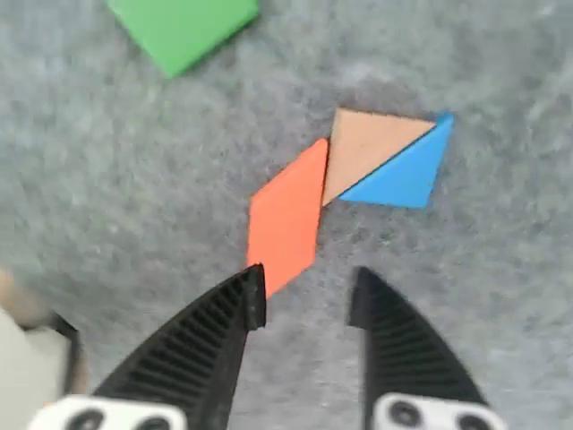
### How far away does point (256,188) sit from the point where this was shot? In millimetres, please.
151 mm

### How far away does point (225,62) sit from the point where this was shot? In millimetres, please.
133 mm

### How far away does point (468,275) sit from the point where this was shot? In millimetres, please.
178 mm

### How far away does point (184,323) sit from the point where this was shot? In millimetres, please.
93 mm

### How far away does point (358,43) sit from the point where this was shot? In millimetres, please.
135 mm

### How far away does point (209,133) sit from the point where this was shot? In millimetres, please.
142 mm

